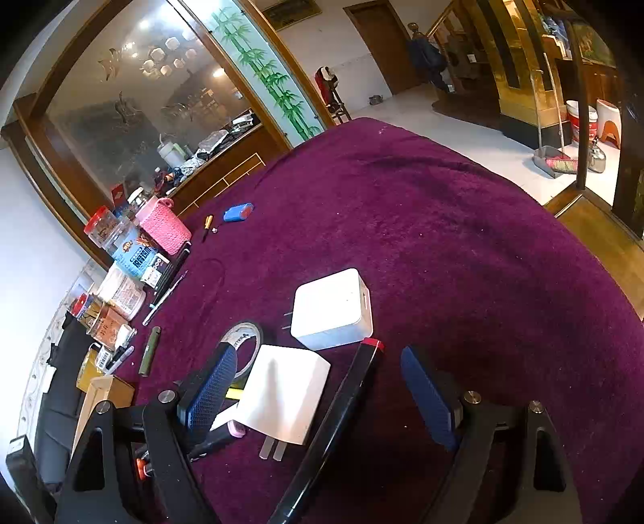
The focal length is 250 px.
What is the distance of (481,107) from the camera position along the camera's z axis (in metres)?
1.564

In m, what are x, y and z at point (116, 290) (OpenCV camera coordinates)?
(-0.434, 0.027, 0.401)

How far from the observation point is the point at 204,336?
25.3 cm

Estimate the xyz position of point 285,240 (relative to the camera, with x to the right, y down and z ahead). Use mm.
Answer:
(-39, -44, 295)

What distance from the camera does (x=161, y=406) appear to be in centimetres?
6.2

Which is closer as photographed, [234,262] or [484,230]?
[484,230]

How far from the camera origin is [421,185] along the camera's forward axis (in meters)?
0.231

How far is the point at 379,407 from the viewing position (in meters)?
0.123

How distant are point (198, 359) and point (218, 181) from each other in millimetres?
1097

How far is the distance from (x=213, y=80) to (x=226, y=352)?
1.402 meters

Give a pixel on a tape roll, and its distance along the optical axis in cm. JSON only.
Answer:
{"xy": [244, 336], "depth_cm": 21.1}

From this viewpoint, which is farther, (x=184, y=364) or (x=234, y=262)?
(x=234, y=262)

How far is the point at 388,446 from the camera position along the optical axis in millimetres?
105

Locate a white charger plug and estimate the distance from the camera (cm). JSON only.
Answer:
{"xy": [286, 395], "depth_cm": 12.8}

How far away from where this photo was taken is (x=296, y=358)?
143 millimetres

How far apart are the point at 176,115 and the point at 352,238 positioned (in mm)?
1363

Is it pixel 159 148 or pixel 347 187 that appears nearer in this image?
pixel 347 187

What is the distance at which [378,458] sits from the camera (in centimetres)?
10.3

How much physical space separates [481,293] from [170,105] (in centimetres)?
151.2
